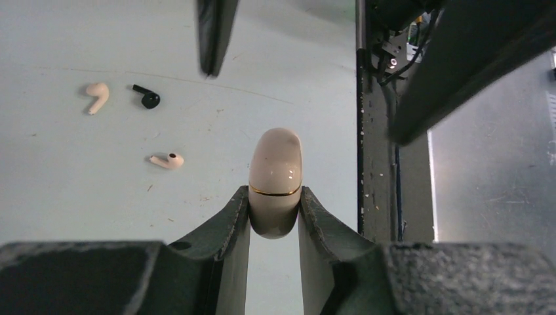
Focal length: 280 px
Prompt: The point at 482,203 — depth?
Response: Around 440 millimetres.

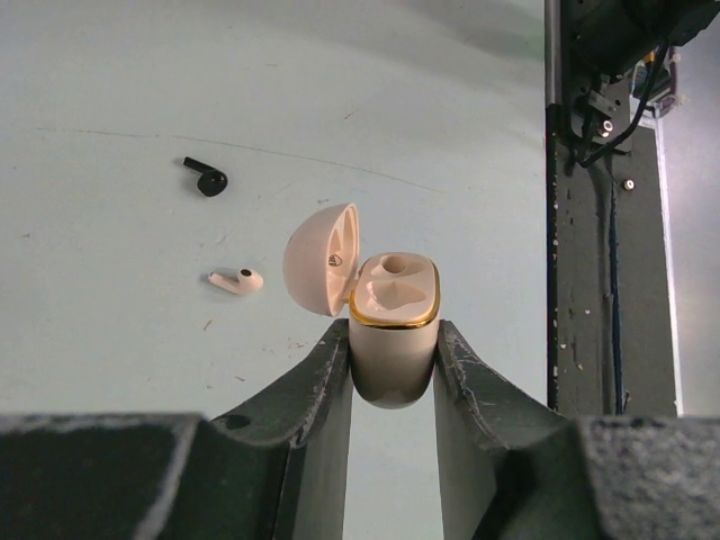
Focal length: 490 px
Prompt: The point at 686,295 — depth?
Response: Around 408 millimetres.

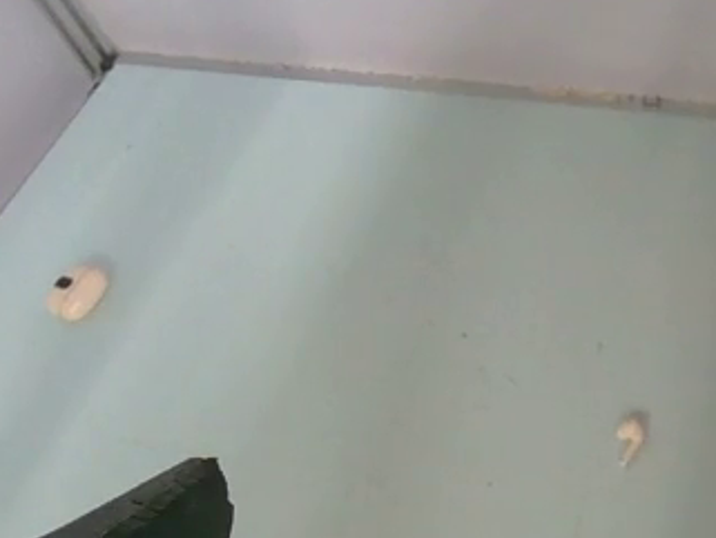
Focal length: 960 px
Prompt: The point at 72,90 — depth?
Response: Around 1150 millimetres.

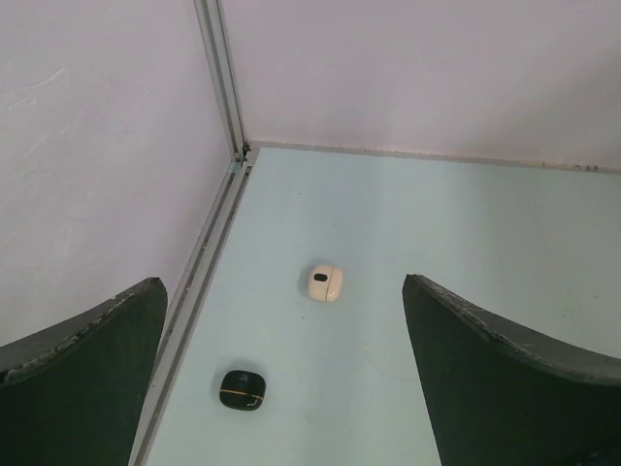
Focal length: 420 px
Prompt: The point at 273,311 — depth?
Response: Around 572 millimetres.

